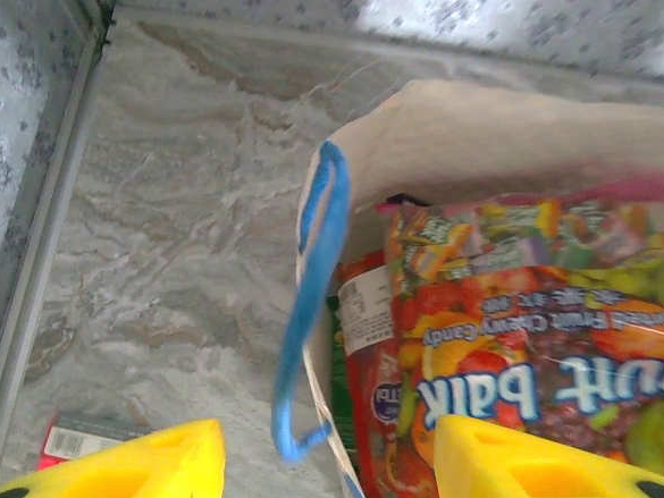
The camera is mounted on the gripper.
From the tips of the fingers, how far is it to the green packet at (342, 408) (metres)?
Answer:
0.289 m
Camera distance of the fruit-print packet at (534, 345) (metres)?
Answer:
0.239 m
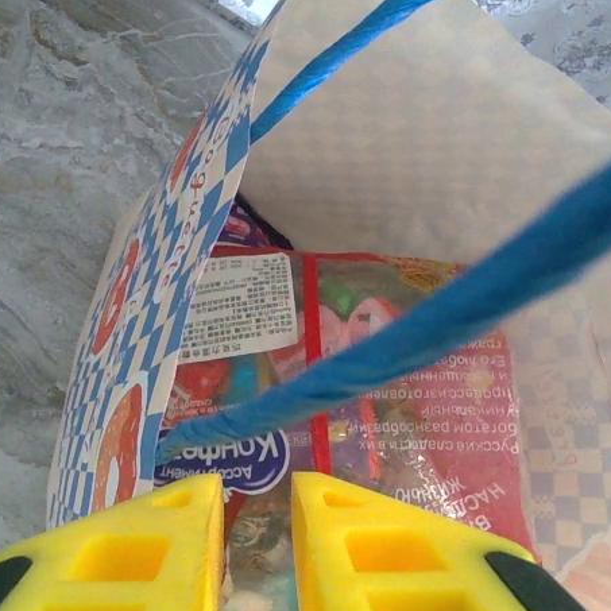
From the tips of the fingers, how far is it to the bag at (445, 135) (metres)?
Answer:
0.228 m
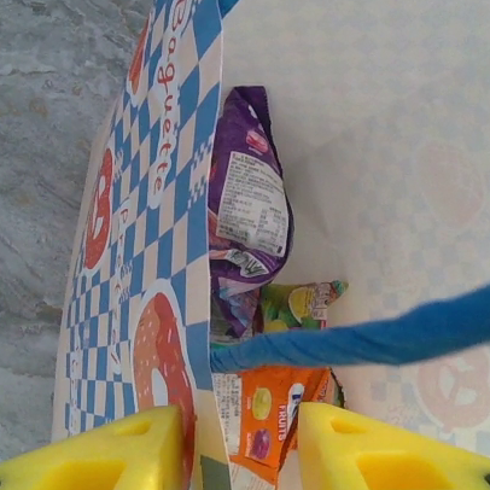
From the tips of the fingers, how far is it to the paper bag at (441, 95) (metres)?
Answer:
0.232 m
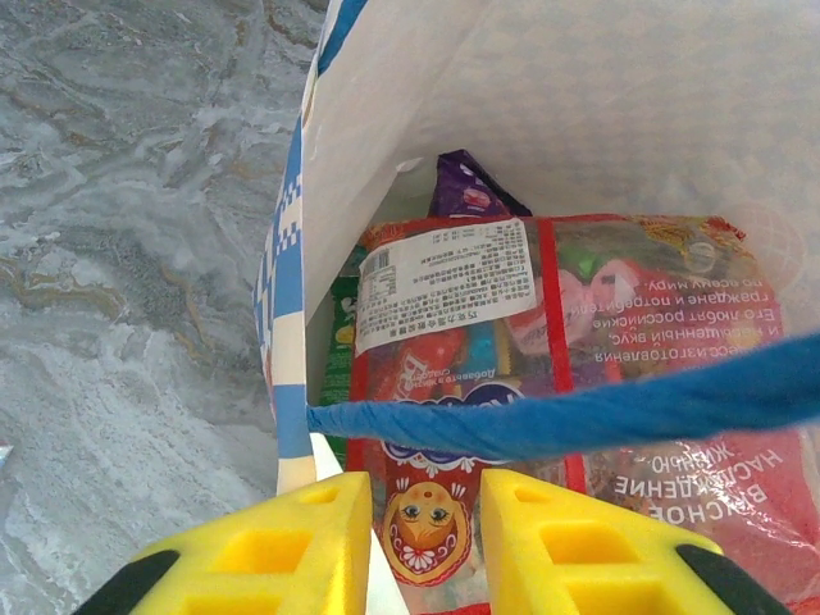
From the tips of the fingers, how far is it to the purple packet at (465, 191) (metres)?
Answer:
0.253 m
